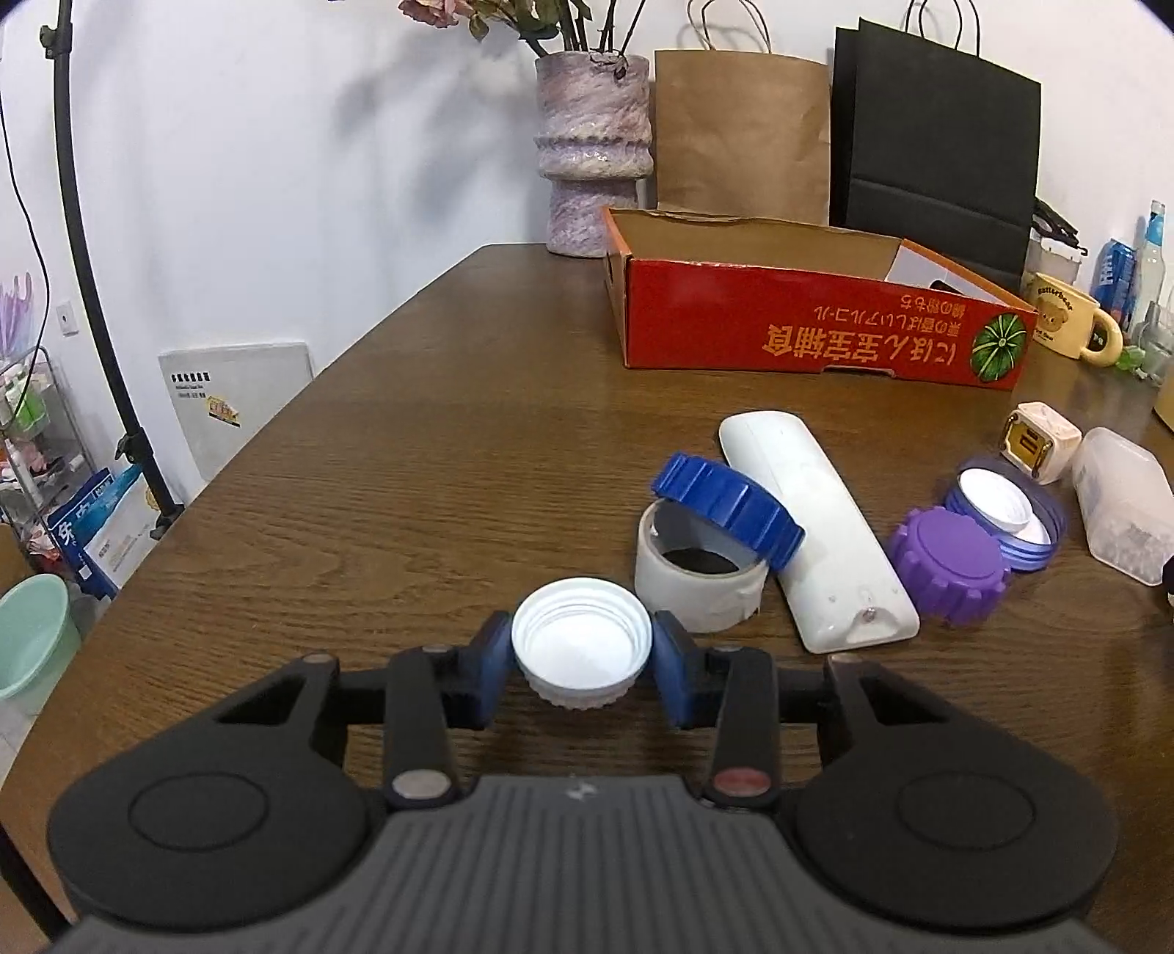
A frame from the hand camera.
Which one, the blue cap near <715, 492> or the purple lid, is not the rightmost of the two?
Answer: The blue cap.
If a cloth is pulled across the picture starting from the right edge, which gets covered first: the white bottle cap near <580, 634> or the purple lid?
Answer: The purple lid.
